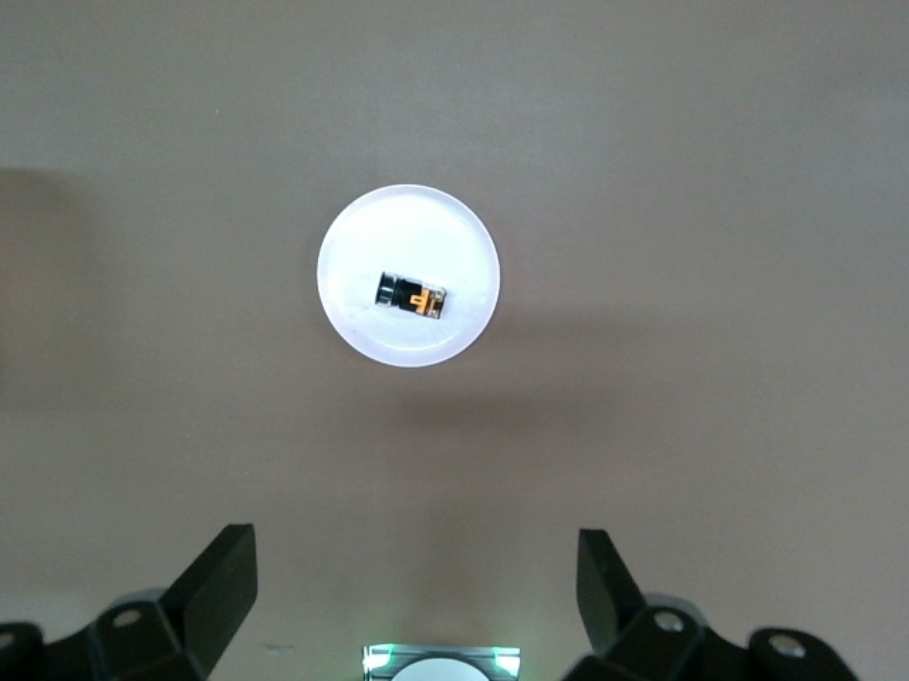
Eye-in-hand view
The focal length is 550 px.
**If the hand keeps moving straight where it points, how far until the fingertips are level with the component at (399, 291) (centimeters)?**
39.0 centimeters

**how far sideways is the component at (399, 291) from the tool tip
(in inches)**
left 1.7 inches

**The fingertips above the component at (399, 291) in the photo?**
no

